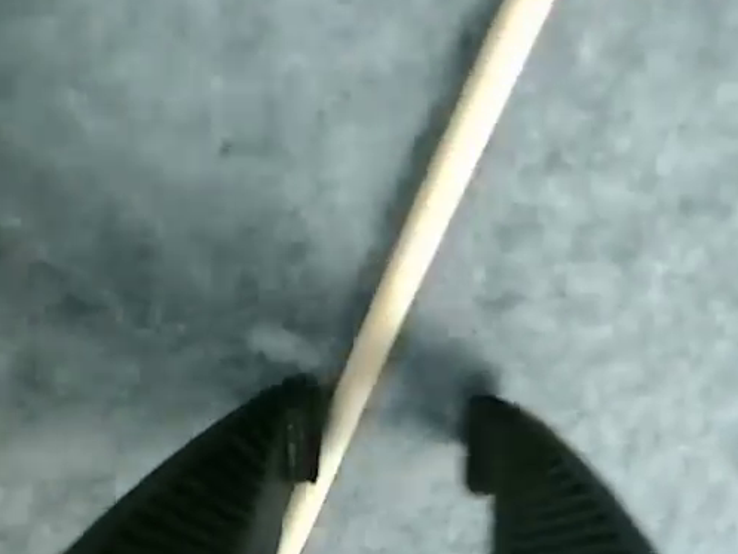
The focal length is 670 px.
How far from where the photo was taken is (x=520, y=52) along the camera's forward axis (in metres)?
0.087

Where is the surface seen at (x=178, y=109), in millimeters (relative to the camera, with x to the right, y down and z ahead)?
(-26, -23, 90)

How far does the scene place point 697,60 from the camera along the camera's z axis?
0.294ft

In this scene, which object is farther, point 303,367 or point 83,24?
point 303,367

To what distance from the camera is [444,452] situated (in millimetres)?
119

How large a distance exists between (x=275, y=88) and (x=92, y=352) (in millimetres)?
52

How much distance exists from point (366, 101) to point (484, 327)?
0.134 ft

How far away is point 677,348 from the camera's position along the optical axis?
110mm

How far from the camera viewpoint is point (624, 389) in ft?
0.373

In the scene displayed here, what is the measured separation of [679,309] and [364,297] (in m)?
0.050

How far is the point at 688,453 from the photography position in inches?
4.72

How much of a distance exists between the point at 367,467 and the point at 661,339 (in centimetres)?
5.4

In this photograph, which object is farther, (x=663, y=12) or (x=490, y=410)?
(x=490, y=410)

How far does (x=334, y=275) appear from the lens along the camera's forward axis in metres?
0.102

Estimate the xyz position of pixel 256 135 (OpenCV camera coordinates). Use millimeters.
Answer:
(-16, -19, 92)

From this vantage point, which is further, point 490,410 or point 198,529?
point 490,410

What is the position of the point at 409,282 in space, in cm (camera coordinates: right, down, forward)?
(0.6, 0.1, 10.0)

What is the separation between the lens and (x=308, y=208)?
97mm

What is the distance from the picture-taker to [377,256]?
0.332ft

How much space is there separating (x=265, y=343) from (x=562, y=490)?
0.049m

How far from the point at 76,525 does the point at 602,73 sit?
4.61 inches
